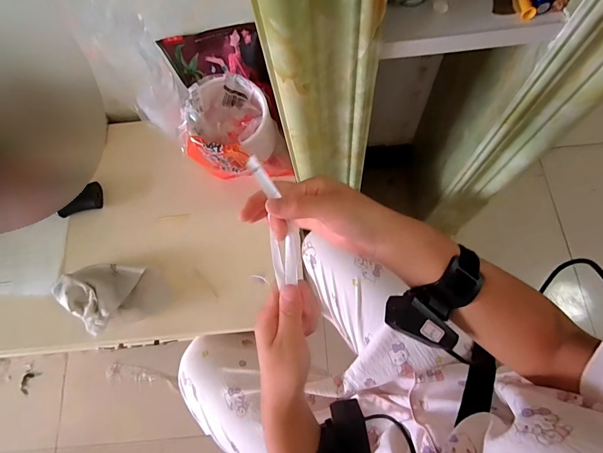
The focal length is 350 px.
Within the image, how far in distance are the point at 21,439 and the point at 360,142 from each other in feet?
3.215

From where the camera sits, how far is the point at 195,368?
55.7 centimetres

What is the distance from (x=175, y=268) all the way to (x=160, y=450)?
480 mm

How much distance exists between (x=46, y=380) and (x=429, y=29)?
1.038 meters

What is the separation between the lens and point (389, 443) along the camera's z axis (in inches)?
17.65

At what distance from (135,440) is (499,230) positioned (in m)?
1.067

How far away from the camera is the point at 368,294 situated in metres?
0.514

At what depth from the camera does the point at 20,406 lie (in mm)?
848

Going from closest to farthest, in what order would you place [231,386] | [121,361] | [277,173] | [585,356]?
[585,356]
[231,386]
[277,173]
[121,361]

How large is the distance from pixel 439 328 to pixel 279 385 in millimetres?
152

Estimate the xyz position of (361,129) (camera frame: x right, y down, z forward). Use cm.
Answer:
(7.2, -11.5, 41.0)

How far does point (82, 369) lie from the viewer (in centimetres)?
85.9

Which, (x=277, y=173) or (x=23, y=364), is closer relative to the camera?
(x=277, y=173)

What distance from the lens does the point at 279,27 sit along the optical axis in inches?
10.08

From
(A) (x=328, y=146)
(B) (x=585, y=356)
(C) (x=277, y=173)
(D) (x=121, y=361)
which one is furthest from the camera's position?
(D) (x=121, y=361)

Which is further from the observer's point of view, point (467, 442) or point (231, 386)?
point (231, 386)

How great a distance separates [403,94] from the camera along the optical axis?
0.674 meters

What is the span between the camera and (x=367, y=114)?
38.5 centimetres

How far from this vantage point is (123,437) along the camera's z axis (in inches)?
31.85

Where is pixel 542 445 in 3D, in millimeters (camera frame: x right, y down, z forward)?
(151, 136, 212)

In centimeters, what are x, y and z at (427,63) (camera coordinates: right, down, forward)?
(22.4, -28.6, 60.2)

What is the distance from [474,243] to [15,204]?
3.647 feet

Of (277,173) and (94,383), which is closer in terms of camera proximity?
(277,173)
